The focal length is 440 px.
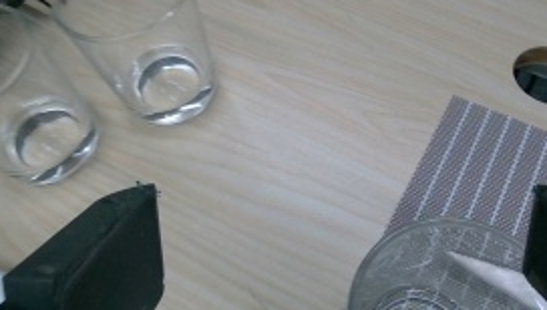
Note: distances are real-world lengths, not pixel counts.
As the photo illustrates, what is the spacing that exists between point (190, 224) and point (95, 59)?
0.340 ft

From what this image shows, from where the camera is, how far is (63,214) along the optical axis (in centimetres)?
27.1

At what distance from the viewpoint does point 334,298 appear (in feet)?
0.741

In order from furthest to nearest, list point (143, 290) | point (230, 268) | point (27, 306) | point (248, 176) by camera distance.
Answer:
point (248, 176)
point (230, 268)
point (143, 290)
point (27, 306)

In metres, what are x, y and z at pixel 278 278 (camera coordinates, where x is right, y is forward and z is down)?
(0.003, 0.236, 0.068)

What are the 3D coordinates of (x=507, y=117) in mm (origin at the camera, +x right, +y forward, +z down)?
(149, 268, -24)

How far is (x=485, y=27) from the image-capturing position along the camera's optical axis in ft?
1.011

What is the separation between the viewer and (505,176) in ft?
0.814

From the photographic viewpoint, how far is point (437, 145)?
10.39 inches

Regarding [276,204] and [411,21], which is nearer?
[276,204]

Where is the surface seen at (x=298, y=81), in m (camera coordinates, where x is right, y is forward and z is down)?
(0.018, 0.301, -0.050)

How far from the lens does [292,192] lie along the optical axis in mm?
260

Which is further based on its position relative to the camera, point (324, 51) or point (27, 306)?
point (324, 51)

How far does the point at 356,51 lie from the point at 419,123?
0.072 metres

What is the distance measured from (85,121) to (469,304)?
24.6 cm

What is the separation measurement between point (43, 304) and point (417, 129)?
24.8 cm

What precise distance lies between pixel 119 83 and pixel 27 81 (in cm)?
4.8

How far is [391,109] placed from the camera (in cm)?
28.2

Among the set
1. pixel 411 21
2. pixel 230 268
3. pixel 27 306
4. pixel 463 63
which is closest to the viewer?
pixel 27 306

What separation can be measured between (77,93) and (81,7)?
0.050m

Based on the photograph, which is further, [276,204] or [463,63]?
[463,63]

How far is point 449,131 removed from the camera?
0.878 feet

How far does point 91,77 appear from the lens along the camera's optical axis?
325 mm
